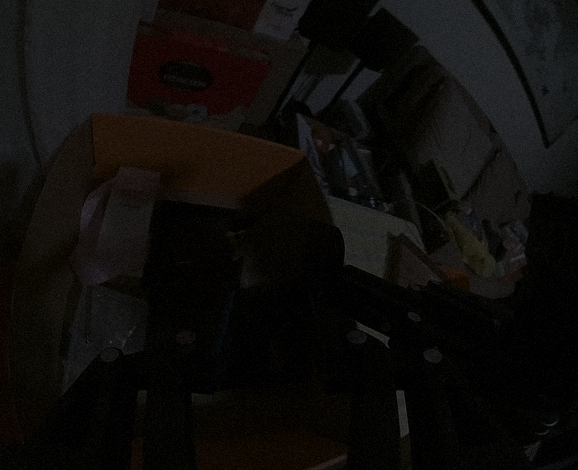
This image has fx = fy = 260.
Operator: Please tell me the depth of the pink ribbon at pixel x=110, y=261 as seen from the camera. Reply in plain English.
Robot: Looks like 18.0 cm.
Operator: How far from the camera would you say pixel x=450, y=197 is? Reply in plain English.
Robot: I'd say 60.6 cm.
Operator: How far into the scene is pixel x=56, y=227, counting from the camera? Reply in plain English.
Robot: Maybe 14.5 cm.
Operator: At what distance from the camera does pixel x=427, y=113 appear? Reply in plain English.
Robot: Looks like 83.9 cm.
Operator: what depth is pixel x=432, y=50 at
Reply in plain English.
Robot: Looks like 78.3 cm.
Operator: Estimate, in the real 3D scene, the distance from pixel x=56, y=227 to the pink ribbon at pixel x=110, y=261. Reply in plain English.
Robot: roughly 5.8 cm
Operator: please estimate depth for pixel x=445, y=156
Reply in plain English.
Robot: About 90.5 cm from the camera.
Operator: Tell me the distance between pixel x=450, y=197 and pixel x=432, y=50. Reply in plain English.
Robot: Around 74.5 cm.
